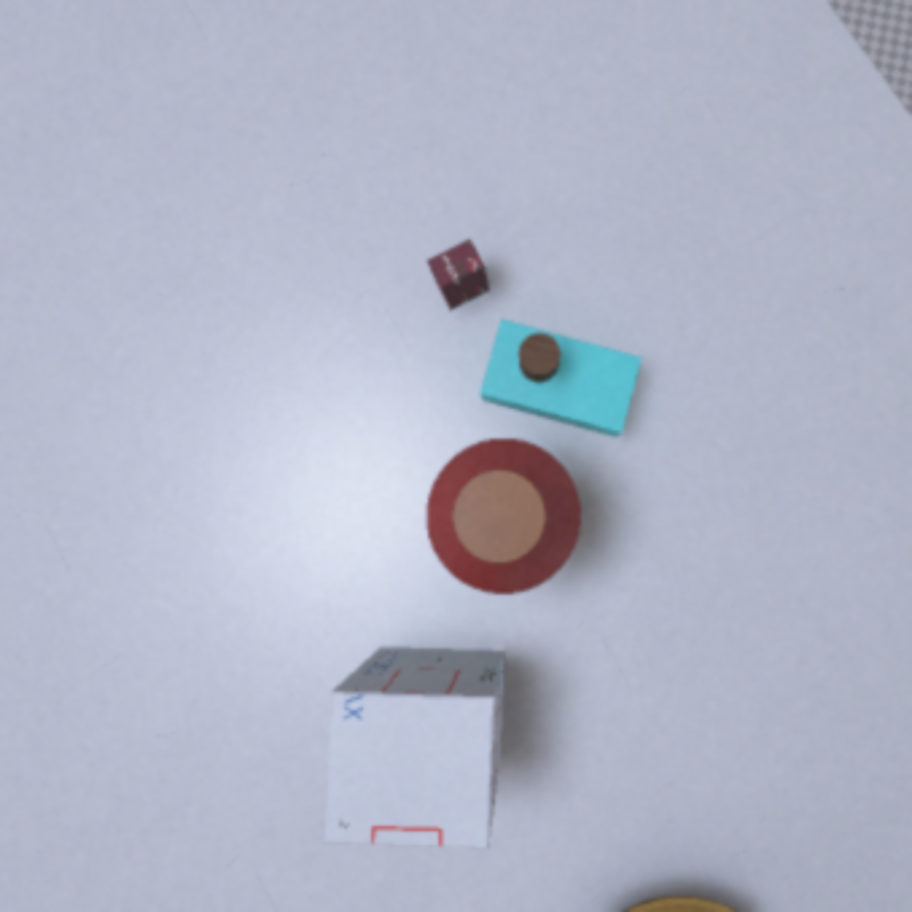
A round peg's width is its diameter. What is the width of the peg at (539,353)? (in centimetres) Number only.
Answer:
2
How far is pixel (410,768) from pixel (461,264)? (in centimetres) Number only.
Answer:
21
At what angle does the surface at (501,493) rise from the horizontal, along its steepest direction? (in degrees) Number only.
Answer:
0
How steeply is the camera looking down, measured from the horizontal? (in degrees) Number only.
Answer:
85
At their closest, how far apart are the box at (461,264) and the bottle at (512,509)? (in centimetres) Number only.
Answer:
8
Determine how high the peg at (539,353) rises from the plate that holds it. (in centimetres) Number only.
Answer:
3
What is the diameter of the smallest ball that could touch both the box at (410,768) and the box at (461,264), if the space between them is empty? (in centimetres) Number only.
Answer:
17
